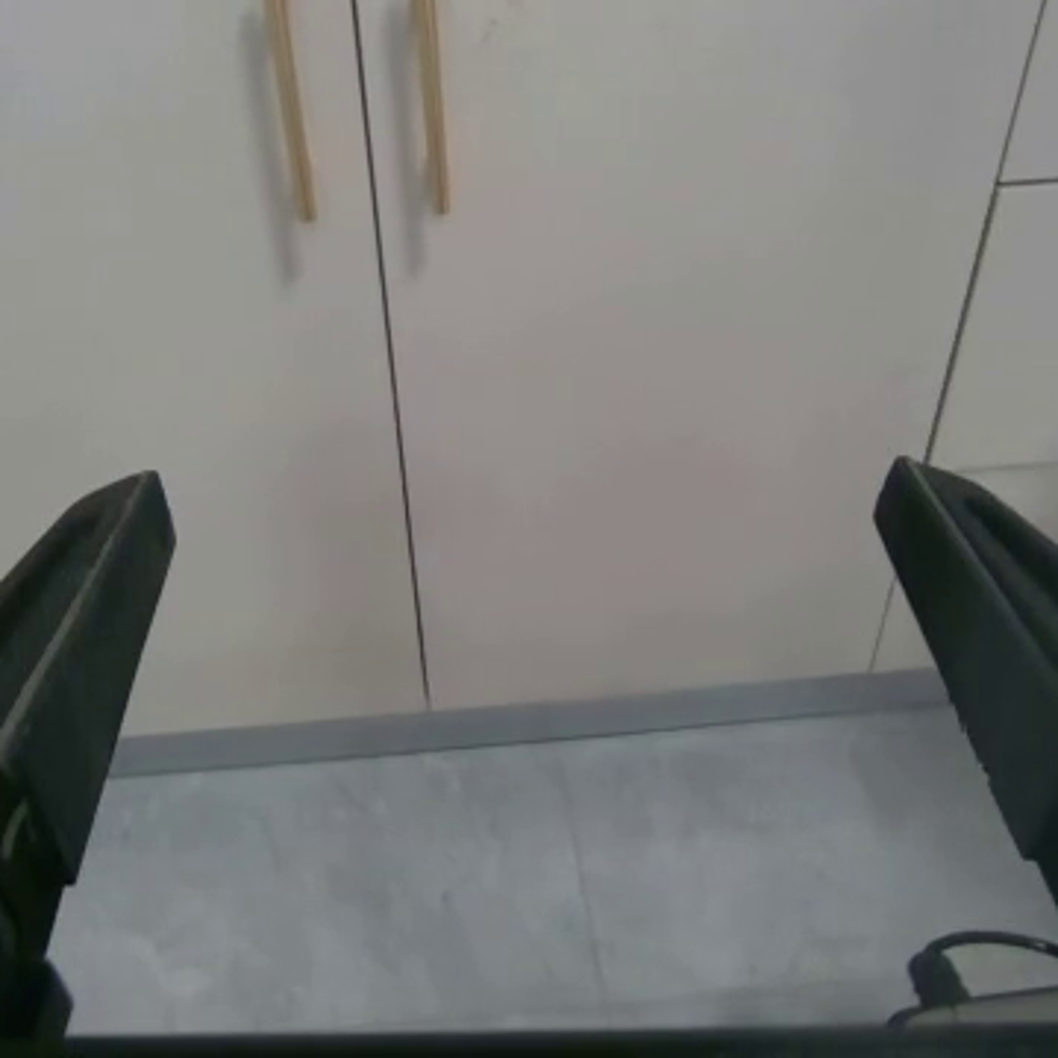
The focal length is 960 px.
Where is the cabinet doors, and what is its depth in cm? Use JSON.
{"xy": [668, 324], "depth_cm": 67.4}
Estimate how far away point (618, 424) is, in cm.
71.9
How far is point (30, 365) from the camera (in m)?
0.644
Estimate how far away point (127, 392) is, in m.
0.664
